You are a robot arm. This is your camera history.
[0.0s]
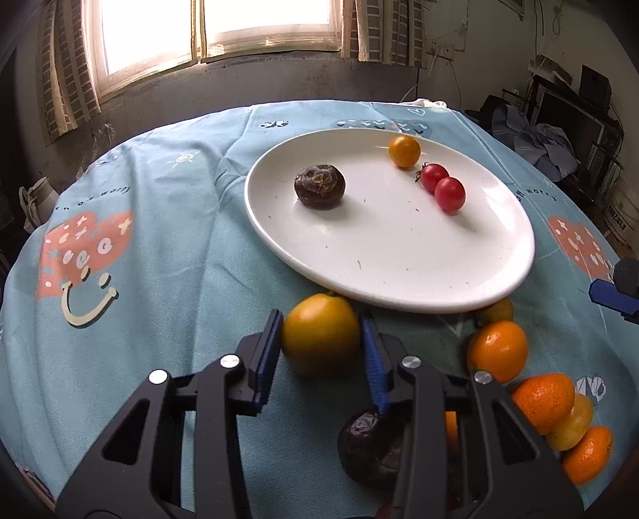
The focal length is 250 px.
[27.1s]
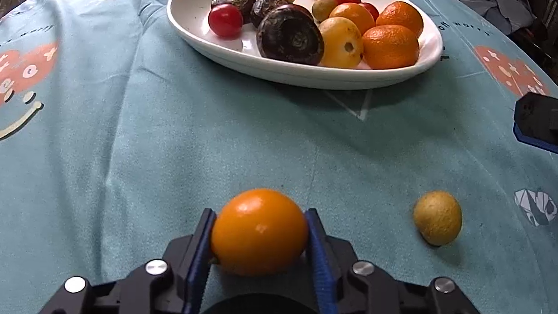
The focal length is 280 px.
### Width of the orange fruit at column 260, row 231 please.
approximately 3.7 cm

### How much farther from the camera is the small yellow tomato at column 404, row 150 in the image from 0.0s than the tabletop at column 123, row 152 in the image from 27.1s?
9.5 cm

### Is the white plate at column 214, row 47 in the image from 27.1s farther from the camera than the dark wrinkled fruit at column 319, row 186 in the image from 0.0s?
no

